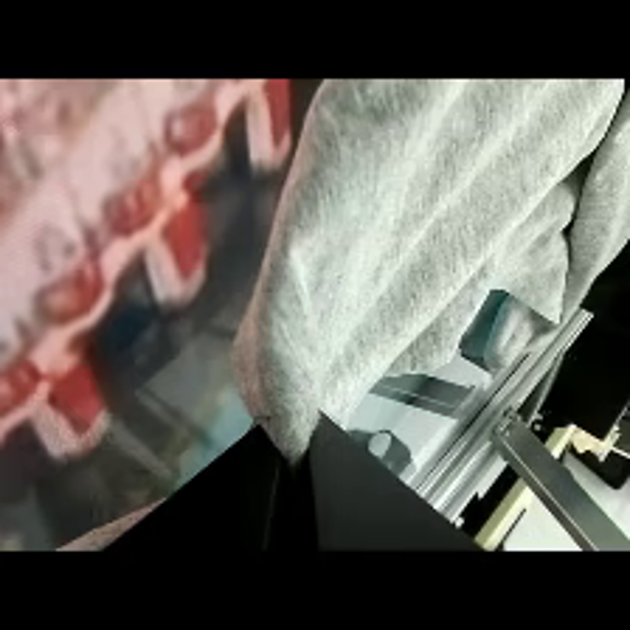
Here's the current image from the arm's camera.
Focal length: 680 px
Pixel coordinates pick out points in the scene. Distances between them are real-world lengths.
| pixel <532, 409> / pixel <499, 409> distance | 142mm |
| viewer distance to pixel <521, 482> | 964mm |
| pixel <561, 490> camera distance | 552mm |
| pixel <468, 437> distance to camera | 583mm |
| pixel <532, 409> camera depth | 716mm |
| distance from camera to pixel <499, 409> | 595mm |
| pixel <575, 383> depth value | 694mm |
